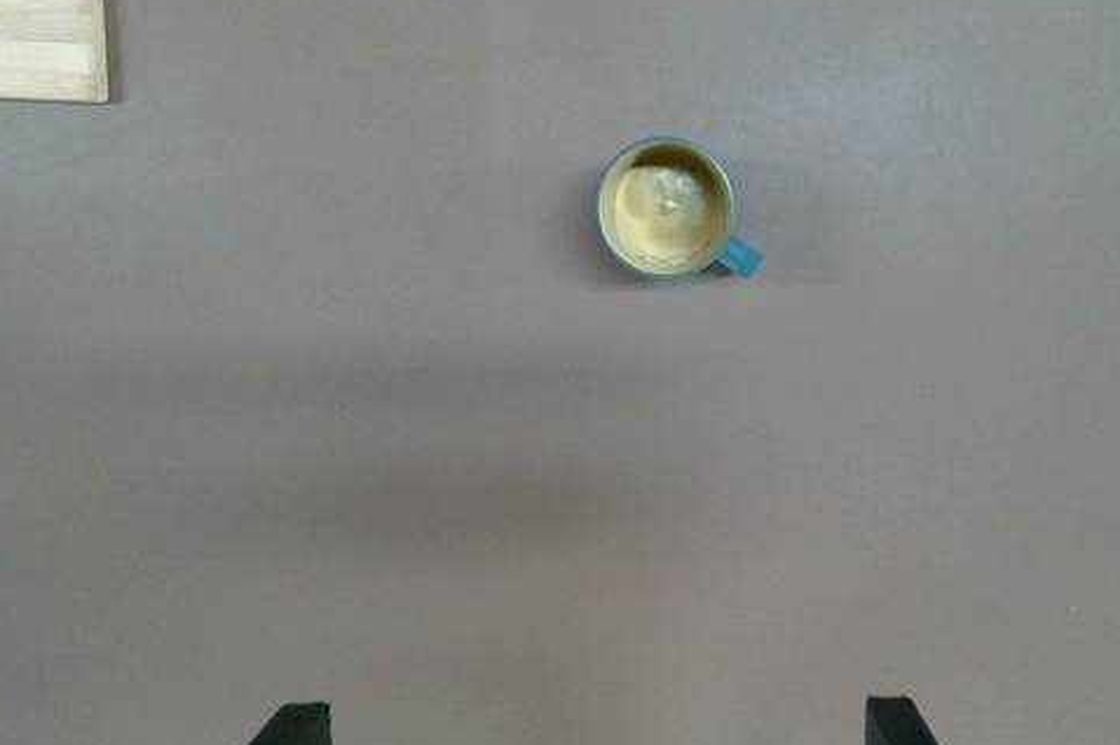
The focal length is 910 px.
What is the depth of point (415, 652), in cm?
68.8
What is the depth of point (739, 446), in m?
0.653
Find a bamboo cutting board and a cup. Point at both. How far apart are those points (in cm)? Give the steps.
Bamboo cutting board: at (5, 19), depth: about 59.6 cm
Cup: at (666, 207), depth: about 61.4 cm
Difference in the image plane: about 45.5 cm
Depth difference = 61.4 - 59.6 = 1.8 cm
Straight-line distance = sqrt(difference in the image plane^2 + depth difference^2) = sqrt(45.5^2 + 1.8^2) = 45.5 cm
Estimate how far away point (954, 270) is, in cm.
62.5
